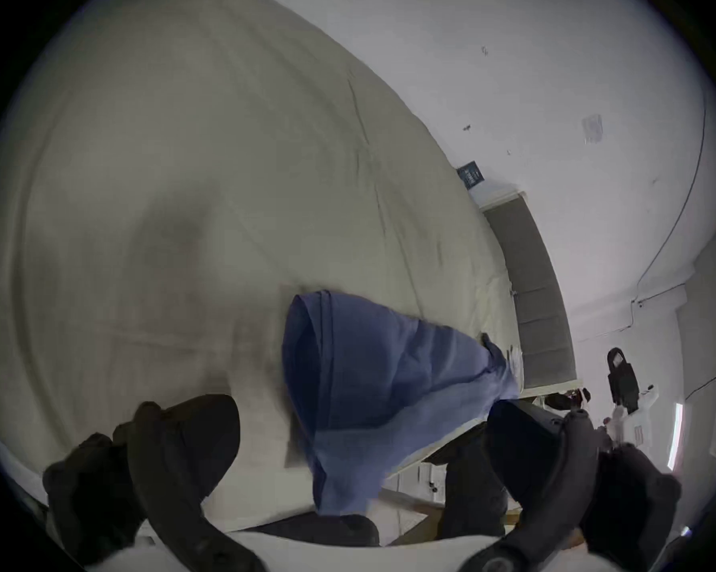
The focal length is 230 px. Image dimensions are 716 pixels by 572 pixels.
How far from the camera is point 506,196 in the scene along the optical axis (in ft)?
3.92

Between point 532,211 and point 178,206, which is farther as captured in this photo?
point 532,211

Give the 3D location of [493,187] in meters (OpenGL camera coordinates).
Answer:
(0.852, 0.638, -1.185)

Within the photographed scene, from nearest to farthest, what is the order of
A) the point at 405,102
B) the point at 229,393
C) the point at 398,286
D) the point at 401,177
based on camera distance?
the point at 229,393
the point at 398,286
the point at 401,177
the point at 405,102

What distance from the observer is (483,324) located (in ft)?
1.67

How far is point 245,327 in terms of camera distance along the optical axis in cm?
11.6

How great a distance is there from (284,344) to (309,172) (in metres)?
0.15

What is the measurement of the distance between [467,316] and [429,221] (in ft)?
0.67

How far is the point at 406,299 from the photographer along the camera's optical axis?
250mm

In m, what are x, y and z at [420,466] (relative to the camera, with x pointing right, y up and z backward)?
(0.308, -0.909, -0.870)

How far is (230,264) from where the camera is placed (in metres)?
0.12

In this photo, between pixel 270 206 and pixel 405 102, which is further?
pixel 405 102

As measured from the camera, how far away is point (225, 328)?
0.11 m

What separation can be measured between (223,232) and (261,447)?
0.13m

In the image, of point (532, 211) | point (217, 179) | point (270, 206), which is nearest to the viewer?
point (217, 179)

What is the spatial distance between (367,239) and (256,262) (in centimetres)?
12.2

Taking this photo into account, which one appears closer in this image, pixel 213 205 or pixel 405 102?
pixel 213 205

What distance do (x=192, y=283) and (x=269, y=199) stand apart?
0.08 meters

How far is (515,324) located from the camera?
90.2cm

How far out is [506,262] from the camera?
1.07 m

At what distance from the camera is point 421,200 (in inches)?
14.88

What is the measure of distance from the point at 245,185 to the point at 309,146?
0.09 m

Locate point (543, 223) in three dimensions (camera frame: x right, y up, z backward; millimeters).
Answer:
(1486, 522, -1384)
